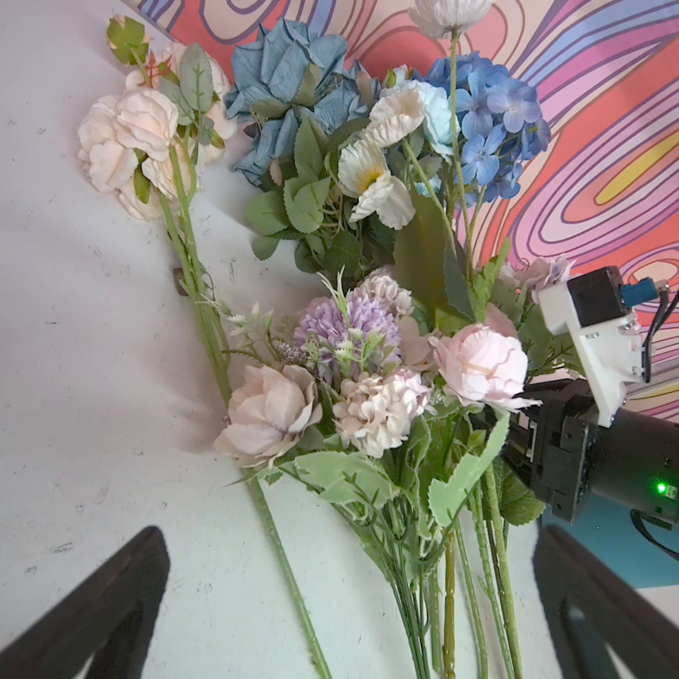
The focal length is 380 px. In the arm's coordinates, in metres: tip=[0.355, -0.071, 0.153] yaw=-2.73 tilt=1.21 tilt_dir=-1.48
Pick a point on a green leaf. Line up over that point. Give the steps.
Green leaf: at (197, 88)
Where the gripper would land: (160, 590)
Error right in the picture ≈ -0.069 m (as if seen from straight overhead; perspective puts the point's pixel right of the landing spot)
Error up in the picture ≈ 0.269 m
Picture right, in the arm's axes = (cos(yaw), sin(yaw)) = (cos(-2.73), sin(-2.73)) = (-0.916, -0.400)
Picture up, in the arm's axes = (-sin(yaw), cos(yaw)) = (0.400, -0.916)
Move = error right · picture right + error up · picture up = -0.069 · (-0.916, -0.400) + 0.269 · (0.400, -0.916) = (0.171, -0.219) m
Goal = tip + move = (0.355, -0.071) + (0.171, -0.219) = (0.526, -0.290) m
Distance to move = √(0.171² + (-0.219)²) = 0.278 m
Lined up before moving (within 0.02 m)? 0.278 ≥ 0.02, so no
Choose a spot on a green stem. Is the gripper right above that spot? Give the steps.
Green stem: at (511, 621)
Where the gripper would land: (160, 590)
Error right in the picture ≈ 0.260 m
Error up in the picture ≈ -0.013 m
Picture right, in the arm's axes = (cos(yaw), sin(yaw)) = (cos(-2.73), sin(-2.73)) = (-0.916, -0.400)
Picture up, in the arm's axes = (-sin(yaw), cos(yaw)) = (0.400, -0.916)
Move = error right · picture right + error up · picture up = 0.260 · (-0.916, -0.400) + (-0.013) · (0.400, -0.916) = (-0.243, -0.092) m
Goal = tip + move = (0.355, -0.071) + (-0.243, -0.092) = (0.112, -0.163) m
Distance to move = √((-0.243)² + (-0.092)²) = 0.260 m
Lined up (within 0.02 m)? 0.260 ≥ 0.02, so no
